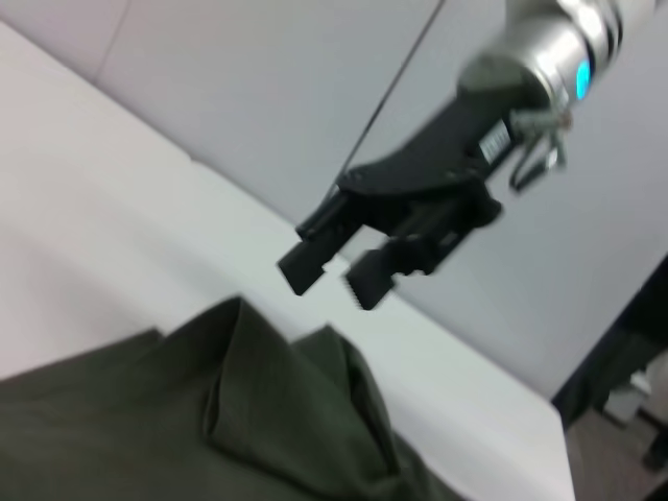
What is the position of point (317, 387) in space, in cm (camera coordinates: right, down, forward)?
(-0.5, 7.0, 33.6)

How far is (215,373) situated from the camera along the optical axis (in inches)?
13.27

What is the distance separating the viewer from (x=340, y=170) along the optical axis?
0.851 meters

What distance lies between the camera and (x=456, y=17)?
0.781 metres

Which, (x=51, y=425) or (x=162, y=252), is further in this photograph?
(x=162, y=252)

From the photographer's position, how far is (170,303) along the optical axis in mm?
501

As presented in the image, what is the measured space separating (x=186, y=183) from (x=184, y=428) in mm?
528

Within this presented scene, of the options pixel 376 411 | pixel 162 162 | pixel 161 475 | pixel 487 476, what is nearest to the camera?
pixel 161 475

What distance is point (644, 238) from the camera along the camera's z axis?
763 mm

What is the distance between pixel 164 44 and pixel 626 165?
625mm

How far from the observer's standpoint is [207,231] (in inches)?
26.75

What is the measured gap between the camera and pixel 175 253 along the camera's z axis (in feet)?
1.931

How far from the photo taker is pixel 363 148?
839 mm

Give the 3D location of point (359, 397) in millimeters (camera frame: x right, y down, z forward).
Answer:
(19, 83, 371)

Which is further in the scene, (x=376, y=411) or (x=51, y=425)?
(x=376, y=411)

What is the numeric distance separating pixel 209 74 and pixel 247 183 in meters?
0.157

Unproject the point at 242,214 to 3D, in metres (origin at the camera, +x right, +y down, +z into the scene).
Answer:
(-0.105, -0.051, 0.797)

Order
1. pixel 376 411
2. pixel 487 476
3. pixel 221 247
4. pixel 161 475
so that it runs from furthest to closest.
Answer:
pixel 221 247
pixel 487 476
pixel 376 411
pixel 161 475

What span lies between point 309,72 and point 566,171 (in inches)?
13.73

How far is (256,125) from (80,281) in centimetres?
46.6

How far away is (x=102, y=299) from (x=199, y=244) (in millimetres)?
190

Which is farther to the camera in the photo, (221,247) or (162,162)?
(162,162)

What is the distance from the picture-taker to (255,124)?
2.872 ft
